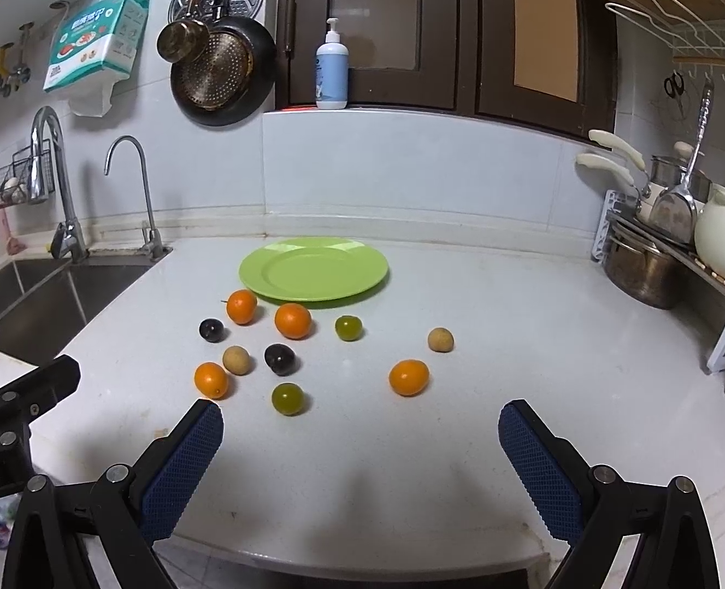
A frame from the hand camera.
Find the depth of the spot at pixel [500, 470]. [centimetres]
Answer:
I'd estimate 21.9 cm.
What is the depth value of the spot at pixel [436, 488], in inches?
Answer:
It's about 8.2 in away.
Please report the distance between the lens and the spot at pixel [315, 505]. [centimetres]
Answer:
Depth: 19.5 cm.
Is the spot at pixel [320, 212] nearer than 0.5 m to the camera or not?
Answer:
No
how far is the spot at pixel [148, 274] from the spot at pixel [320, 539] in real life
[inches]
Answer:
20.0 in
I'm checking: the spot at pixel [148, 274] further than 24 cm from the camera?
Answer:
Yes
